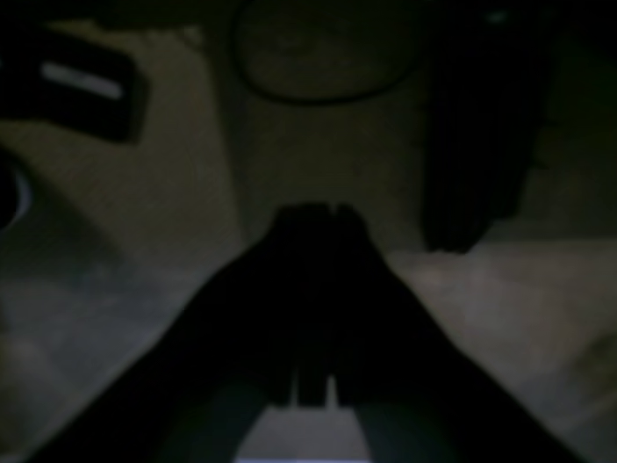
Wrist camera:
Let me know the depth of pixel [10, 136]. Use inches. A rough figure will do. 28 inches
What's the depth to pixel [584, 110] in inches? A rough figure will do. 26 inches
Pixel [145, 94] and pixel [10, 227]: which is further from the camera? pixel [10, 227]
